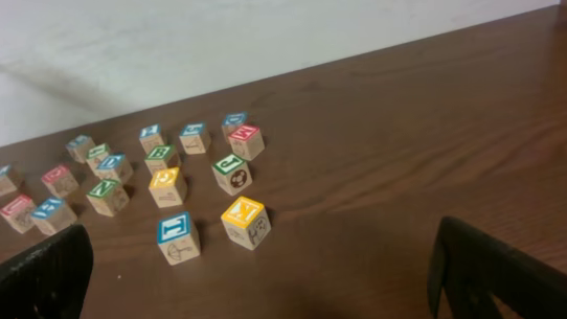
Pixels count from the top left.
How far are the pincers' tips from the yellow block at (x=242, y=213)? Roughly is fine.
21 centimeters.
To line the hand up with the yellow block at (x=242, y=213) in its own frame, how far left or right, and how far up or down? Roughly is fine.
Left 1 centimeter / down 12 centimeters.
